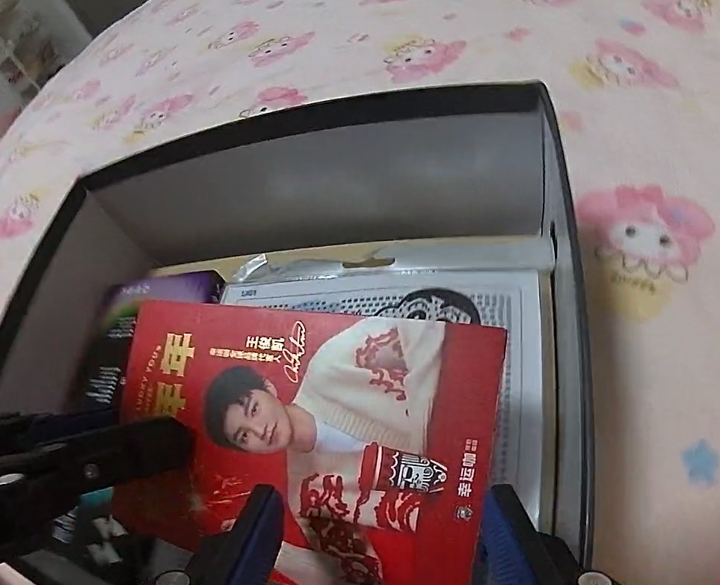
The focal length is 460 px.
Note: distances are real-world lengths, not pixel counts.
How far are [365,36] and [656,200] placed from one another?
0.361m

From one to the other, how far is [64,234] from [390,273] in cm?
21.6

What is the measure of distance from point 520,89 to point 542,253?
80 millimetres

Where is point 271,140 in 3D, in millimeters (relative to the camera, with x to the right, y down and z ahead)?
(-47, -82, 235)

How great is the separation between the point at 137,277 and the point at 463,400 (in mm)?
279

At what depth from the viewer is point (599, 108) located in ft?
0.941

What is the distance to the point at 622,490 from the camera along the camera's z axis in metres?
0.154

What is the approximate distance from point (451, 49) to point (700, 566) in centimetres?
43.5

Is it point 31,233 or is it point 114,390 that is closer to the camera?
point 114,390

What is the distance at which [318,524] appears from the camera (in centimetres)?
12.2

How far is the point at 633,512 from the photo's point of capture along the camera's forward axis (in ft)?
0.483

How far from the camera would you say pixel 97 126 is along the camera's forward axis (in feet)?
1.935

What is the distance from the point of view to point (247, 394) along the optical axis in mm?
142

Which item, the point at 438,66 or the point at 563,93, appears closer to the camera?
the point at 563,93

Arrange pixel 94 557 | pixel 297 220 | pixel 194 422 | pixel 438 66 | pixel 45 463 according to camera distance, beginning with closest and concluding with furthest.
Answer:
pixel 45 463 → pixel 194 422 → pixel 94 557 → pixel 297 220 → pixel 438 66

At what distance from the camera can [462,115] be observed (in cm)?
20.3

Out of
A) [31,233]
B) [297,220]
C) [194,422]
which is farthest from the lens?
[31,233]

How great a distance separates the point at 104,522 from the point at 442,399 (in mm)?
185

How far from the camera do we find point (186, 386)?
15.1 centimetres

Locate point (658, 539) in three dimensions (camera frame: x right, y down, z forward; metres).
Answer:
(0.120, 0.093, 0.137)

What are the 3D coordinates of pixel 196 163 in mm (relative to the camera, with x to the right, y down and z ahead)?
(-95, -78, 253)

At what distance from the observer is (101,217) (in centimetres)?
28.9
